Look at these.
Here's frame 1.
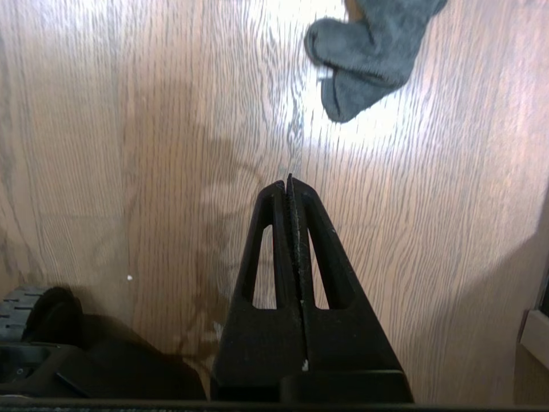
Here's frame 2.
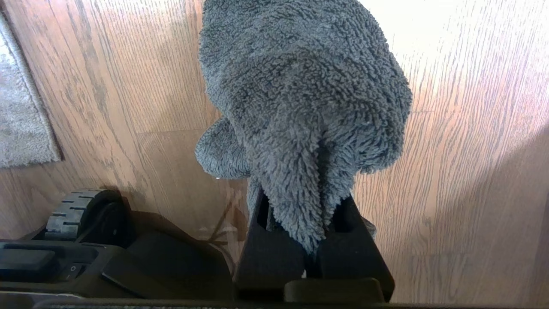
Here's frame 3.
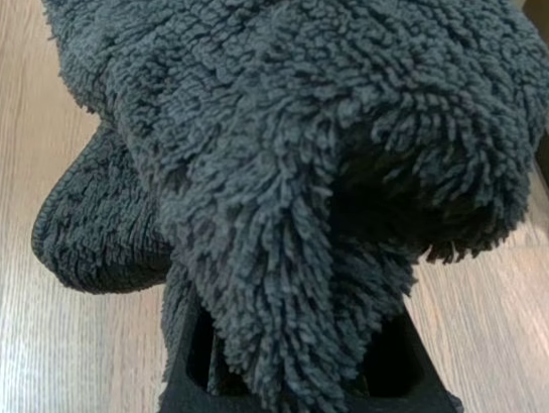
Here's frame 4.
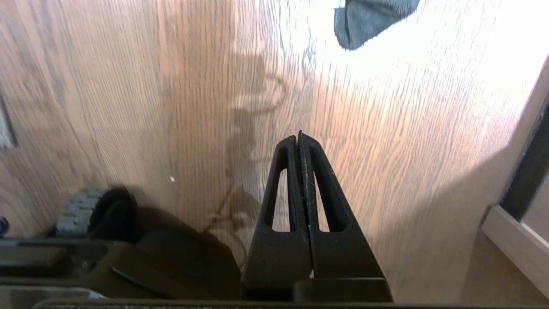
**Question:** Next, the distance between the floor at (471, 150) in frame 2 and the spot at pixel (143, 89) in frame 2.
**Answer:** That's roughly 573 mm.

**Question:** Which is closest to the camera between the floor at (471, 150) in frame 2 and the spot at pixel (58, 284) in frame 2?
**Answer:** The spot at pixel (58, 284) in frame 2 is nearer the lens.

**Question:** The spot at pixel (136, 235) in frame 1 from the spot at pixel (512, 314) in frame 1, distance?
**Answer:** Just about 595 mm.

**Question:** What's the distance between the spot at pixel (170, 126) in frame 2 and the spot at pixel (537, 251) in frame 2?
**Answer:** About 780 mm apart.

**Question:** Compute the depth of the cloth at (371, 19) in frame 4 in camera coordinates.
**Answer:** Close to 377 mm.

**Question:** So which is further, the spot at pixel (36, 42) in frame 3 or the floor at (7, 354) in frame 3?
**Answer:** The spot at pixel (36, 42) in frame 3, by depth.

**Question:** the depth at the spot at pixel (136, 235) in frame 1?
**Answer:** Around 538 mm.

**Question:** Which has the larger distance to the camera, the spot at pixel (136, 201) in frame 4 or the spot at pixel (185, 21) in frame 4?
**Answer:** The spot at pixel (136, 201) in frame 4, I'd say.

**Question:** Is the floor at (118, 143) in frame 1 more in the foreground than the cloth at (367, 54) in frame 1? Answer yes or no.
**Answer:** no

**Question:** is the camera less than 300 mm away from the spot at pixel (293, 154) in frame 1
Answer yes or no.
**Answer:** no

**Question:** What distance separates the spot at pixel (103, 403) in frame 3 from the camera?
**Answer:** I'd say 736 mm.

